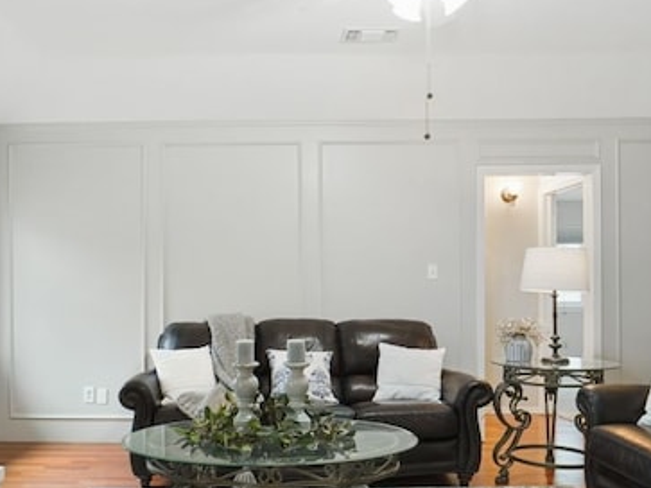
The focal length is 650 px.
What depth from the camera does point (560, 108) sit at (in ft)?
16.7

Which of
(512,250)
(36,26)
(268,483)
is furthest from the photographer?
(512,250)

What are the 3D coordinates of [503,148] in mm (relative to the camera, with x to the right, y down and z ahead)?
(1286, -695, 5137)

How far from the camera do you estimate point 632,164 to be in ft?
17.2

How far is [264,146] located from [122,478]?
101 inches

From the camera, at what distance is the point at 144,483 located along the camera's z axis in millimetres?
3532

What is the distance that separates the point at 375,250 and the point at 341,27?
1.63 meters

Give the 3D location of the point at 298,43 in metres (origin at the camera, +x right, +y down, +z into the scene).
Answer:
(-0.19, -1.27, 4.32)

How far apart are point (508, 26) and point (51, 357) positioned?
3.80 m

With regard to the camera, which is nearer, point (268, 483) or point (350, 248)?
point (268, 483)

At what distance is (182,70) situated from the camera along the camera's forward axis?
178 inches

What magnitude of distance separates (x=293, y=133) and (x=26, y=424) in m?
2.95

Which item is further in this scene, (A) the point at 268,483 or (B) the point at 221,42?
(B) the point at 221,42

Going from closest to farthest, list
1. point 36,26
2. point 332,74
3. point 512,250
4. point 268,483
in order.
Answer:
point 268,483
point 36,26
point 332,74
point 512,250

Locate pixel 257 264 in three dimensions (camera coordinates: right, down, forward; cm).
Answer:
(-52, 16, 487)

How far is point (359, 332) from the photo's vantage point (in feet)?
14.7

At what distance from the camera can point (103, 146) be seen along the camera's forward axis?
4787mm

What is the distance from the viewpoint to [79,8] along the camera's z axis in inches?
142

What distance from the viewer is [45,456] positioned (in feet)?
13.6

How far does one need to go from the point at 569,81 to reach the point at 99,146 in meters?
3.39

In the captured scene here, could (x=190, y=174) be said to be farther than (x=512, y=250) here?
No

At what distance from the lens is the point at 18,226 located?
184 inches

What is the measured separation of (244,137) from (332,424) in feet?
9.24
